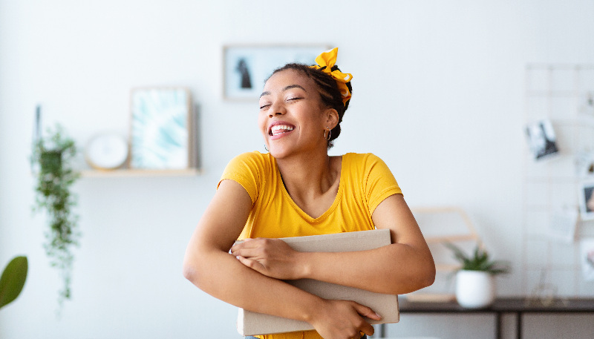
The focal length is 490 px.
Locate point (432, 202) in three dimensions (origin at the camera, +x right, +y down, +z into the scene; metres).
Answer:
(0.80, 0.20, 2.87)

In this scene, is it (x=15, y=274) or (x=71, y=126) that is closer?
(x=15, y=274)

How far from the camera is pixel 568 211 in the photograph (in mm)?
2830

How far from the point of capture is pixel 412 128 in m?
2.87

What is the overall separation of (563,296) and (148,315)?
244 centimetres

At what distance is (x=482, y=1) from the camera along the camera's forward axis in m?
2.85

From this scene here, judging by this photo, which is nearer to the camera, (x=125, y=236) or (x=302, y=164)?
(x=302, y=164)

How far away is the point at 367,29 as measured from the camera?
9.37 ft

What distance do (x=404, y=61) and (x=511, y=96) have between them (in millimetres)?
661

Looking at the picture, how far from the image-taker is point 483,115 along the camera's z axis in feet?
9.39

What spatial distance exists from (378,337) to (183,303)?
1.15m

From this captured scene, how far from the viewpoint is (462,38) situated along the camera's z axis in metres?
2.86

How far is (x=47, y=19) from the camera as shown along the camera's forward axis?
9.39 feet

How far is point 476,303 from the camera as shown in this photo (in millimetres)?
2510

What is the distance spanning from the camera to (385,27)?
2.86 metres

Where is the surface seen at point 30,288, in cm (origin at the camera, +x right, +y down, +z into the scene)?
(-156, 69, 284)

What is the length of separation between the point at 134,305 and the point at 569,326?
257cm

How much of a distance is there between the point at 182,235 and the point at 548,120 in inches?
88.0

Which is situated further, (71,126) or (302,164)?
(71,126)

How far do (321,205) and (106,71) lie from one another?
2170 mm

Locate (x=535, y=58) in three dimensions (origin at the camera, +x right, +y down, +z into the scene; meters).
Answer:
(1.40, -0.65, 2.85)
